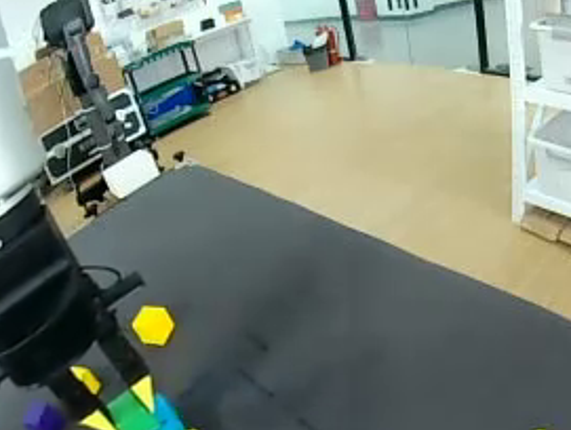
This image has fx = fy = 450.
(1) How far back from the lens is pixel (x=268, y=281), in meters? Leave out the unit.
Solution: 0.50
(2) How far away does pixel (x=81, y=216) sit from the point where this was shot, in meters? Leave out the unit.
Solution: 3.06
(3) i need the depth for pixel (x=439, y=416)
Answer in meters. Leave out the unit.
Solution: 0.30
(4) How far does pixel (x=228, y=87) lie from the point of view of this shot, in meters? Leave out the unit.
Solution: 4.41
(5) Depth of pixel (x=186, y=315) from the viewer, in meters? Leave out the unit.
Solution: 0.49
